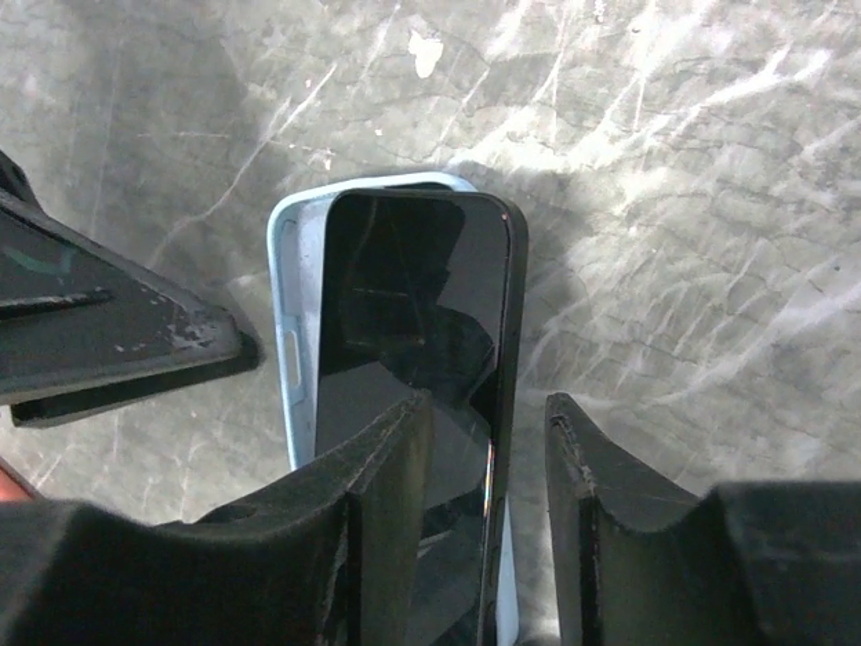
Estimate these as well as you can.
how far forward must the claw go to be level with the light blue case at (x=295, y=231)
3.0 inches
how far forward must the claw go to be level with the slim black phone
1.5 inches
what sideways move puts the gripper in line with the slim black phone?
left by 0.7 inches
